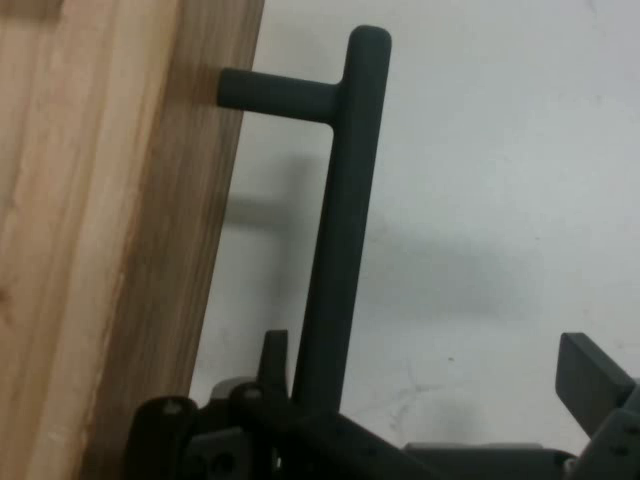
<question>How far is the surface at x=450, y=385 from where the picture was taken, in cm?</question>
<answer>25.9</answer>
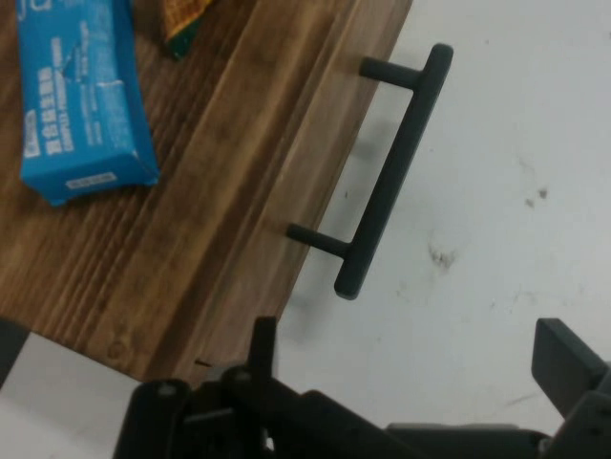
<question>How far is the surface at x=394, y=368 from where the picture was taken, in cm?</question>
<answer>40.2</answer>
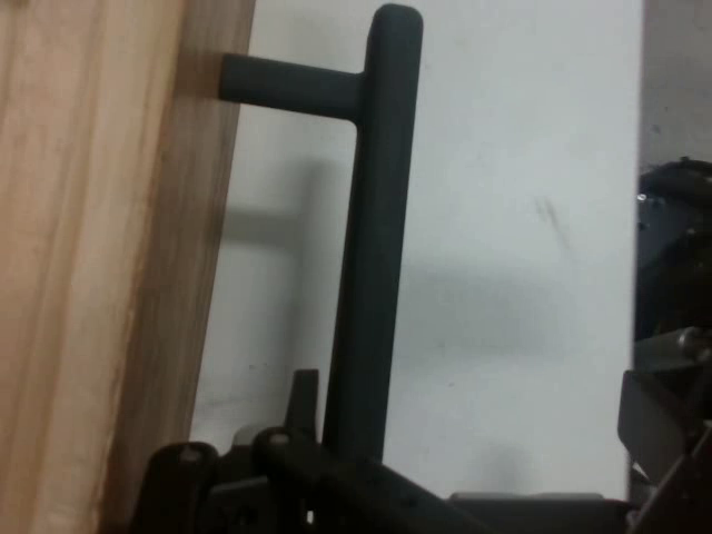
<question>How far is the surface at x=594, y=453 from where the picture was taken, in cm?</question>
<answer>25.8</answer>
